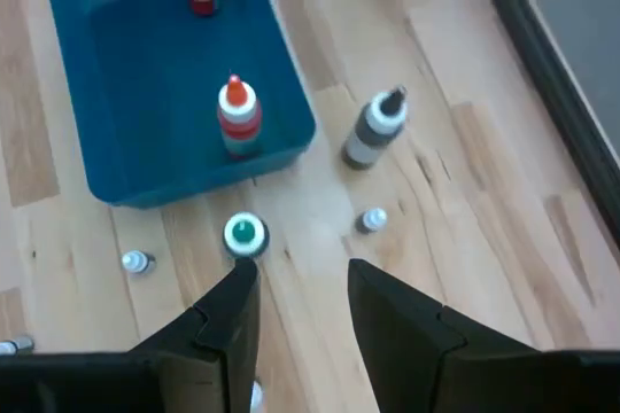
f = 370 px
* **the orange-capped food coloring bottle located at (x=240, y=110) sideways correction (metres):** left by 0.031
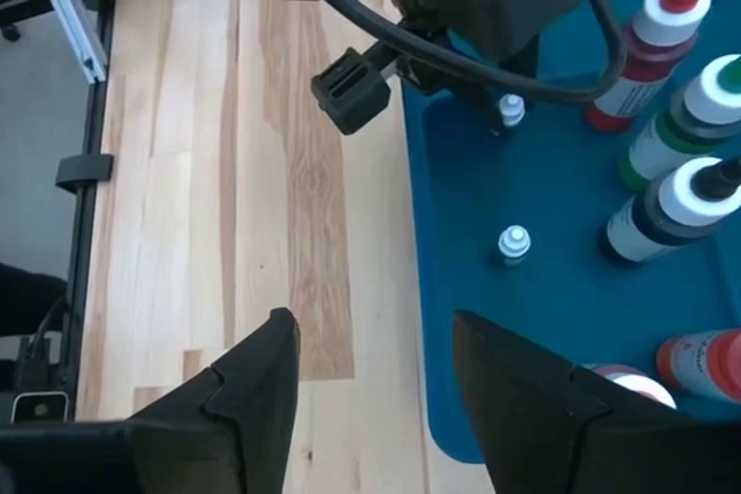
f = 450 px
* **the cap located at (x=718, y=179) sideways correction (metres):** right by 0.143
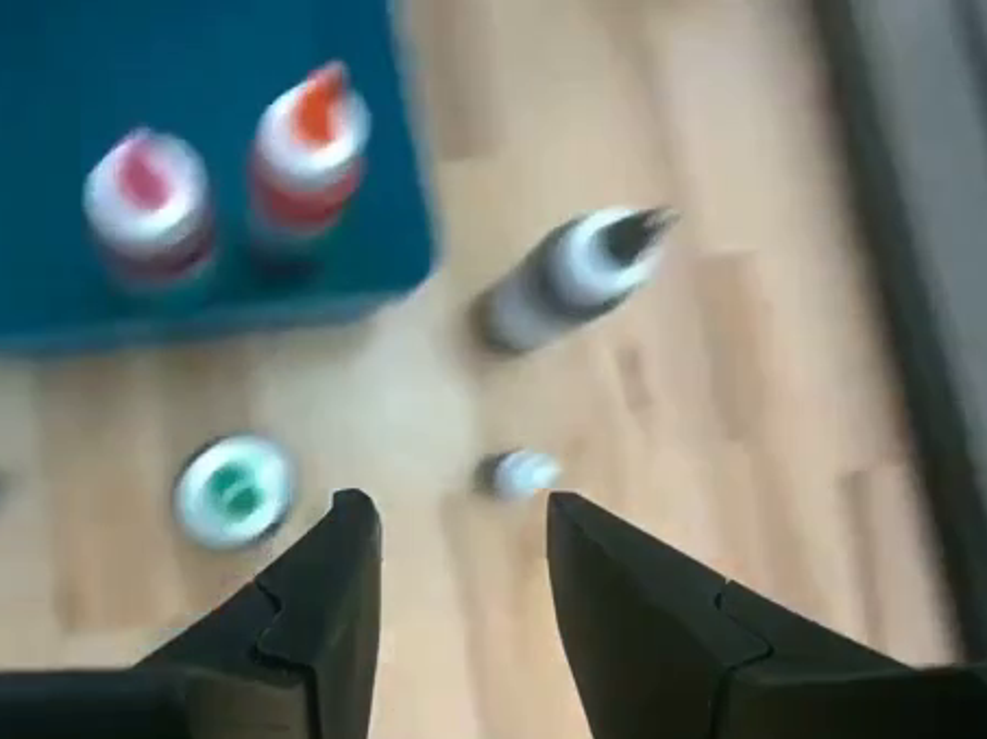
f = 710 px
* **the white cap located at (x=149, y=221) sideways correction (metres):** left by 0.079
